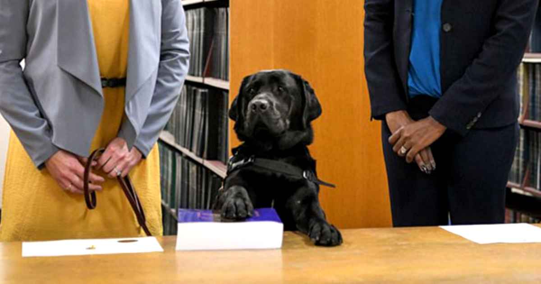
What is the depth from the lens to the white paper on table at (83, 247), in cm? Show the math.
Edge pixels: (21, 249), (160, 244)
True size across the view ~ 32.1 cm
Apparent size = sqrt((160 - 21)**2 + (249 - 244)**2) = 139 px
Focal length ~ 1570 px
Depth = focal length * true size / apparent size = 1570 * 32.1 / 139 = 362.6 cm
